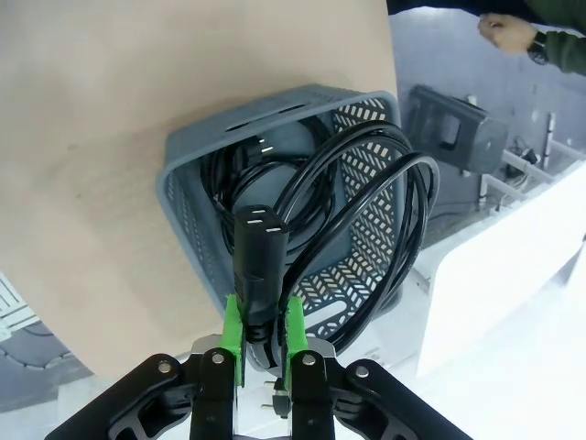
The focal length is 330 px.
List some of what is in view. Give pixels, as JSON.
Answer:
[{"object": "cable", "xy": [353, 206]}]

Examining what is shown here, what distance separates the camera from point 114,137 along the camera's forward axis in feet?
1.033

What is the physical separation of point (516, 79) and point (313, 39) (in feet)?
6.877

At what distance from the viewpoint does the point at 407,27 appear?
127.0 cm

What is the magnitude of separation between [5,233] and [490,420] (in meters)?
1.687

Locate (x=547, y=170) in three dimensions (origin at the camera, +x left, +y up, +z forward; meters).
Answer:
(-2.257, 0.505, 2.321)

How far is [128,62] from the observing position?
281mm

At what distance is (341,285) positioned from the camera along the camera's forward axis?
1.621 feet

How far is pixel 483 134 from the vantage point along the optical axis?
1202 mm

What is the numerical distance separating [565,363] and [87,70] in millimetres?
1995

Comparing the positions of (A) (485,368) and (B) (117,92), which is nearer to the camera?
(B) (117,92)

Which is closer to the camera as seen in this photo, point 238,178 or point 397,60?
point 238,178

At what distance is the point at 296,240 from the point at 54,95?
1.189ft

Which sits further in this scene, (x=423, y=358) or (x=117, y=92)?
(x=423, y=358)

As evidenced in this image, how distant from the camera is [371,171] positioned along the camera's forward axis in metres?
0.373

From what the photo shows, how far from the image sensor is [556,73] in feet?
5.956

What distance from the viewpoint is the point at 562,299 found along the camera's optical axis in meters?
1.371

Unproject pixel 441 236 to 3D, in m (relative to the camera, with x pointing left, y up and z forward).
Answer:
(-0.973, -0.054, 2.039)
